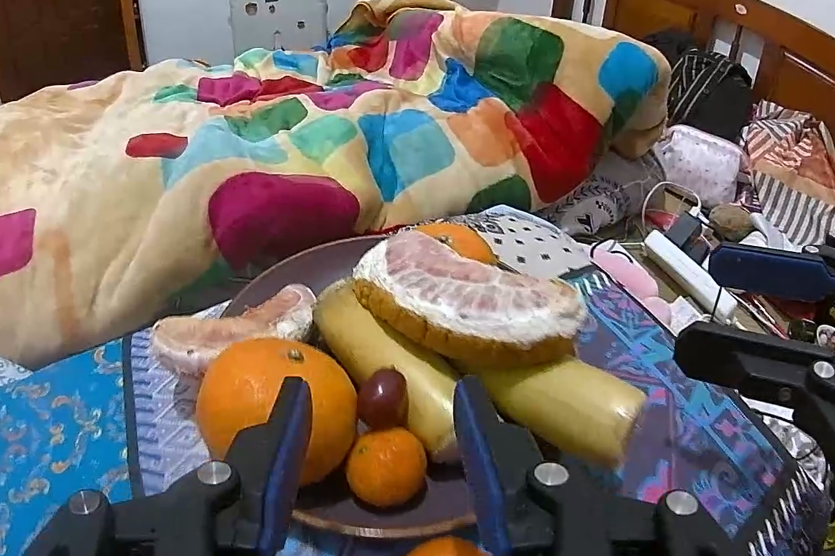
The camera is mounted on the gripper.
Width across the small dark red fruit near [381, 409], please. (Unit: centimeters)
2.0 cm

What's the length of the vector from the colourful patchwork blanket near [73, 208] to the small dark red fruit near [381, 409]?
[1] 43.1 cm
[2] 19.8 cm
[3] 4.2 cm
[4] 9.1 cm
1

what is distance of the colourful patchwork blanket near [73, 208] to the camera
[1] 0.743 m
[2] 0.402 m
2

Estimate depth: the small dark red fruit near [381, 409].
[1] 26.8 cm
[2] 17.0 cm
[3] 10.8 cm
2

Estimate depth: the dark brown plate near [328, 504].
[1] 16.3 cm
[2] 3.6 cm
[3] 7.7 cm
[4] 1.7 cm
1

